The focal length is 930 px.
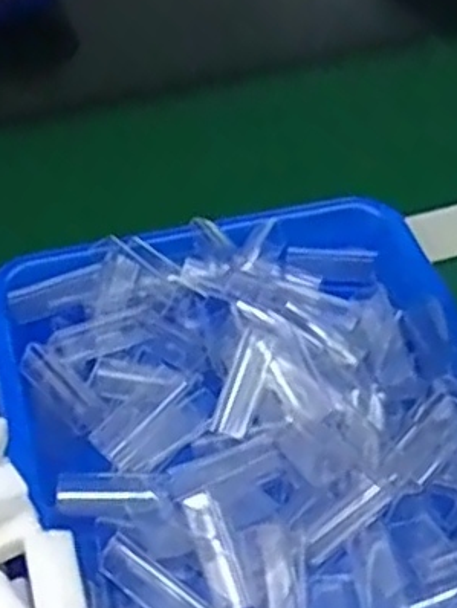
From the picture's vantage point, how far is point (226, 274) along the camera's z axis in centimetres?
53.2

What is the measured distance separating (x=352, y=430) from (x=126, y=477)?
0.11 metres

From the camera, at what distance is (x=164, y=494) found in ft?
1.44

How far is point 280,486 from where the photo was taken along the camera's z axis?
44.3cm

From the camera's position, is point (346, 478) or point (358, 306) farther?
point (358, 306)

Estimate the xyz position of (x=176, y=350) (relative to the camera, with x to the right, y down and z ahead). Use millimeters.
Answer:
(-28, 25, 499)

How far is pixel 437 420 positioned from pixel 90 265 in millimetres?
209

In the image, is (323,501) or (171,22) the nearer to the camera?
(323,501)

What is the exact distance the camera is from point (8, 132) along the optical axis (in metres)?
0.89

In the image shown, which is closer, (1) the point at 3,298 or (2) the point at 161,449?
(2) the point at 161,449

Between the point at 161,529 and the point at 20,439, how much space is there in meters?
0.09

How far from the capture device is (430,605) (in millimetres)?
398

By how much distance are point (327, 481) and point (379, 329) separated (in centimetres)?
10.5

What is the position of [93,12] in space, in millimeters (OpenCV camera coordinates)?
(-118, -252, 849)

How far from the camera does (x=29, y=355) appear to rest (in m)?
0.48

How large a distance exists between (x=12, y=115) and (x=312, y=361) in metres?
0.51

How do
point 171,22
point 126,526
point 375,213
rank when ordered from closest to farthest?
point 126,526, point 375,213, point 171,22

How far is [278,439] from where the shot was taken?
452 mm

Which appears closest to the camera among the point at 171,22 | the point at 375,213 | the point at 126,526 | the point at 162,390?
the point at 126,526

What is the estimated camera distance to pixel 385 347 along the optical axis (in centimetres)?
50.0

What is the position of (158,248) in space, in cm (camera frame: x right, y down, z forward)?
(-4.2, -3.2, 55.8)

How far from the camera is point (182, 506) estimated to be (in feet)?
1.39

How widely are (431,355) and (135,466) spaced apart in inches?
6.64
